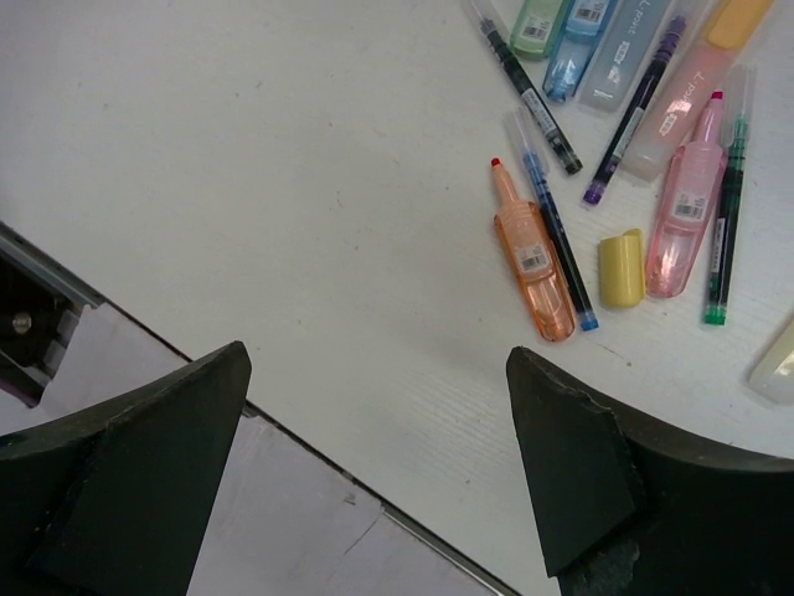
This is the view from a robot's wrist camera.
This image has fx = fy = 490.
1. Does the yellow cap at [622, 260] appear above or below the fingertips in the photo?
above
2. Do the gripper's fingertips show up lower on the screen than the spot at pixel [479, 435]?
no
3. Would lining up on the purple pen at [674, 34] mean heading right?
yes
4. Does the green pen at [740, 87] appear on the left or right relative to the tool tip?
right
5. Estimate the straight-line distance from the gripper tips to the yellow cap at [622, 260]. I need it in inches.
7.1 inches
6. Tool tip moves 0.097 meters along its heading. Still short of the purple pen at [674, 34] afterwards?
yes
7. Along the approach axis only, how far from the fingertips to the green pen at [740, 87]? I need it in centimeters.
18.1 centimeters
